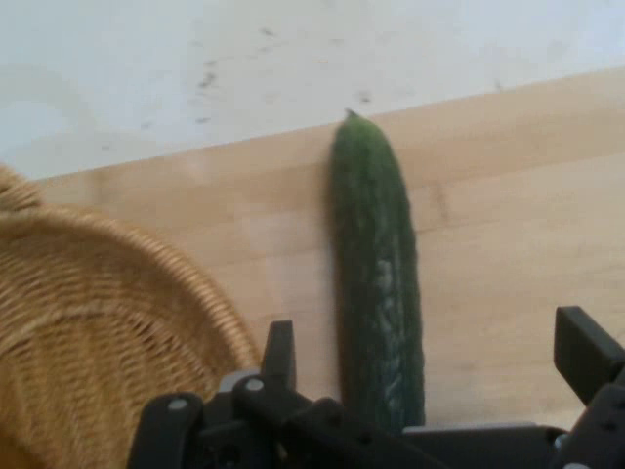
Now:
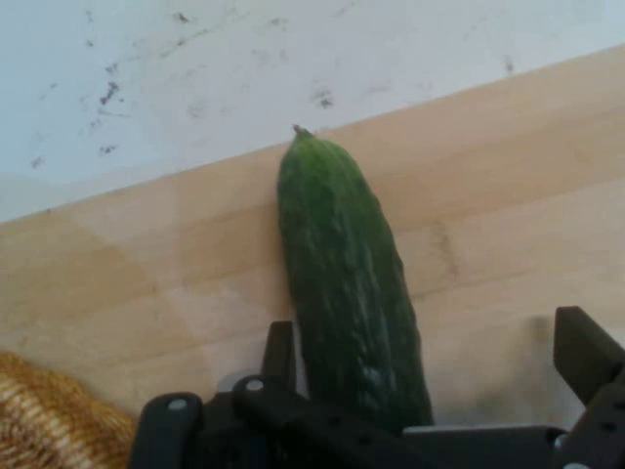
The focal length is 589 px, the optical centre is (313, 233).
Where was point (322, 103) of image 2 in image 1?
[363, 100]
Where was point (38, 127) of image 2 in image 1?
[152, 100]
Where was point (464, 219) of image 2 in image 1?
[458, 184]
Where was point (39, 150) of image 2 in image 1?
[151, 116]
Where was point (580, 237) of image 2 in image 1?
[537, 202]
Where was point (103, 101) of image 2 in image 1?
[201, 86]
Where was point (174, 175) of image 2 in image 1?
[251, 140]
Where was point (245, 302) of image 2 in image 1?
[296, 230]
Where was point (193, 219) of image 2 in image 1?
[263, 171]
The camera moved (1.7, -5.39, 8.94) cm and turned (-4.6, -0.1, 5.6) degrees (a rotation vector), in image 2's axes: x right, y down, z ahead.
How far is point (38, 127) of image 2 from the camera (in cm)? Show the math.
In image 1: (152, 100)
Lens distortion: small
Corrected for the turn = (152, 100) rotated by (4.6, 0.1, -5.6) degrees = (135, 66)
Disparity in x = 135 - 38 = 97 px
Pixels from centre = 135 - 313 = -178 px
Depth = (focal length * move right - pixels from centre * move ahead) / disparity = (589 * 1.7 - (-178) * 8.94) / 97 = (1001.3 - (-1591.32)) / 97 = 2592.62 / 97 = 26.7 cm
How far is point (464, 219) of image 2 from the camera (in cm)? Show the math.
In image 1: (458, 184)
Lens distortion: small
Corrected for the turn = (458, 184) rotated by (4.6, 0.1, -5.6) degrees = (453, 122)
Disparity in y = 122 - 219 = -97 px
Pixels from centre = 122 - 233 = -111 px
Depth = (focal length * move down - pixels from centre * move ahead) / disparity = (589 * (-5.39) - (-111) * 8.94) / (-97) = (-3174.71 - (-992.34)) / (-97) = -2182.37 / (-97) = 22.5 cm
